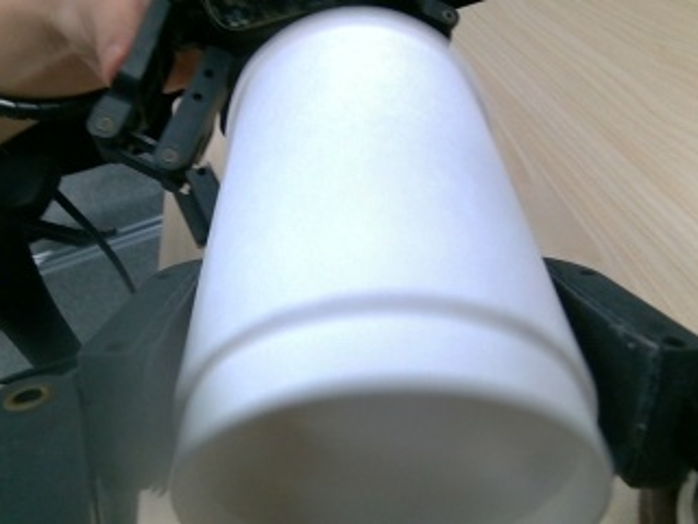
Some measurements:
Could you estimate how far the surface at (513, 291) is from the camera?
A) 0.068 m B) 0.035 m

A

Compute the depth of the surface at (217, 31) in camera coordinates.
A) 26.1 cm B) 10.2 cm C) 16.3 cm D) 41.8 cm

C

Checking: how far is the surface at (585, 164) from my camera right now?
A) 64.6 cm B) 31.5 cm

B

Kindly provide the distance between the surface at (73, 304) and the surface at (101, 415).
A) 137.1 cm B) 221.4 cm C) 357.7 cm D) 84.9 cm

A

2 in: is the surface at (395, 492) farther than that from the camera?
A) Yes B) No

A

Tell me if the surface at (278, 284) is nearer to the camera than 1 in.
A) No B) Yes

A

